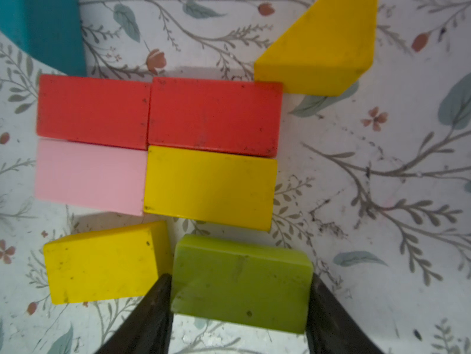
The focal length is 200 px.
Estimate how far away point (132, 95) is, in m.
0.093
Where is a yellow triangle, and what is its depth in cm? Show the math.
Pixel: (322, 52)
Edges: (275, 42), (374, 50)
Size in the image = sqrt((374 - 275)^2 + (50 - 42)^2) = 99 px
Real size ≈ 3.4 cm
Depth = focal length * real size / size in the image = 200 * 3.4 / 99 = 6.9 cm
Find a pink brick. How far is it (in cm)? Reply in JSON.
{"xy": [90, 176], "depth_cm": 9.7}
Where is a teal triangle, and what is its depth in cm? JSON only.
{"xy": [34, 31], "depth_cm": 8.6}
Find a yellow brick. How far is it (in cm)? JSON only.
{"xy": [208, 186], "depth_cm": 9.0}
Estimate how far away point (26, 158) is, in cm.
11.8
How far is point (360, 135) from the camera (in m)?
0.096
